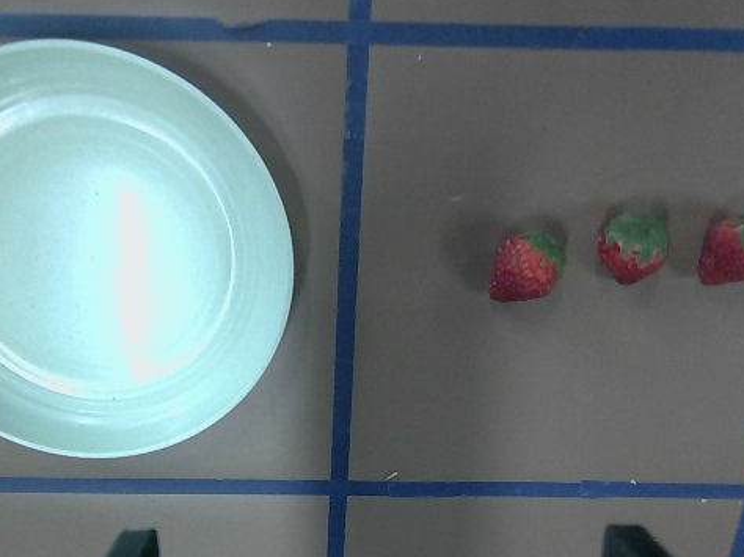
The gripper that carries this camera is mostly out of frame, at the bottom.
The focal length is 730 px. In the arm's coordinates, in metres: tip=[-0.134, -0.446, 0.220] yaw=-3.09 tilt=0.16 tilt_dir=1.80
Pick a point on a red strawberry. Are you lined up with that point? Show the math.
Red strawberry: pixel (531, 258)
Going straight down, the gripper lands at: (346, 285)
Offset right in the picture ≈ 0.085 m
Offset up in the picture ≈ 0.017 m
Picture right, in the arm's axes = (cos(yaw), sin(yaw)) = (cos(-3.09), sin(-3.09)) = (-0.999, -0.052)
Picture up, in the arm's axes = (-sin(yaw), cos(yaw)) = (0.052, -0.999)
Move = offset right · picture right + offset up · picture up = 0.085 · (-0.999, -0.052) + 0.017 · (0.052, -0.999) = (-0.084, -0.021) m
Goal = tip + move = (-0.134, -0.446) + (-0.084, -0.021) = (-0.218, -0.467) m
Distance to move = √((-0.084)² + (-0.021)²) = 0.087 m
Lined up (within 0.02 m)? 0.087 ≥ 0.02, so no
